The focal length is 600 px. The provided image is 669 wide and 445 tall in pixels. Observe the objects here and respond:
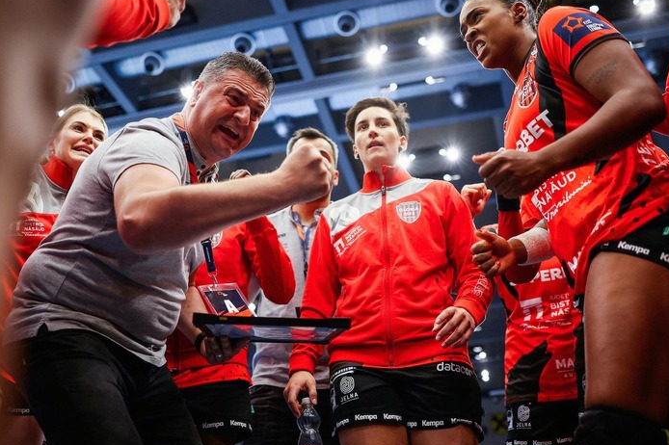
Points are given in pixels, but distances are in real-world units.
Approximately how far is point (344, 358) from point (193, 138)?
1.01 meters

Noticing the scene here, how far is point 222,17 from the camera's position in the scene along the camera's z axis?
5.79 m

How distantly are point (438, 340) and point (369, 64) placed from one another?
450 centimetres

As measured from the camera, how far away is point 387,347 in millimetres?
2287

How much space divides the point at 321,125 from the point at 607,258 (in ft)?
20.0

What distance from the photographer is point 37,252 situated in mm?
1599

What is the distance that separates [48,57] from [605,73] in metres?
1.44

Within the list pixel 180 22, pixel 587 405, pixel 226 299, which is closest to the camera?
pixel 587 405

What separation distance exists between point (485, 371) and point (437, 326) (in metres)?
12.2

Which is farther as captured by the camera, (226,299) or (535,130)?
(226,299)

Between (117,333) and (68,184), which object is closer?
(117,333)

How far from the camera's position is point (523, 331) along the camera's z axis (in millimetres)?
3176

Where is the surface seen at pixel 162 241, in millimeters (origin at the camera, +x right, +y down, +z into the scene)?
(-360, 39, 1268)

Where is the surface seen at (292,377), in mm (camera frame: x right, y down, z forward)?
(-168, 621, 2443)

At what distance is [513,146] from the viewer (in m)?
1.88

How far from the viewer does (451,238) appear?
2583mm

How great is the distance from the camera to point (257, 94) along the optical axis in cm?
214

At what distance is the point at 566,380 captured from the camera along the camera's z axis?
294 cm

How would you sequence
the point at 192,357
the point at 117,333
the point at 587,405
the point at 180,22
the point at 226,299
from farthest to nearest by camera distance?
the point at 180,22 → the point at 192,357 → the point at 226,299 → the point at 117,333 → the point at 587,405

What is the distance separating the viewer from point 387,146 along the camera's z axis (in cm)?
298

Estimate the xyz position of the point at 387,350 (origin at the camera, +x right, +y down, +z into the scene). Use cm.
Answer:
(20, 48, 229)

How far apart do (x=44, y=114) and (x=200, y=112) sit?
1783 millimetres

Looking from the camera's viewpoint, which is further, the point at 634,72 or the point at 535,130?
the point at 535,130
